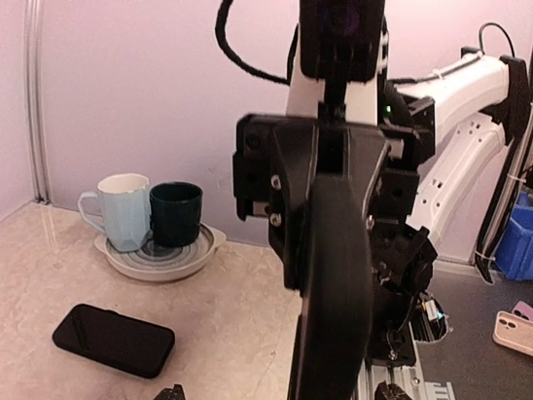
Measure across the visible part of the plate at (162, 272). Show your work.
True span ≈ 17.1 cm
Edges: (109, 262), (216, 249)
Apparent span = √((216 - 109)² + (262 - 249)²) = 108 px
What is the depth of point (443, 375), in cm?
38.6
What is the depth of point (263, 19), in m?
0.504
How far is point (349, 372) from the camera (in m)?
0.064
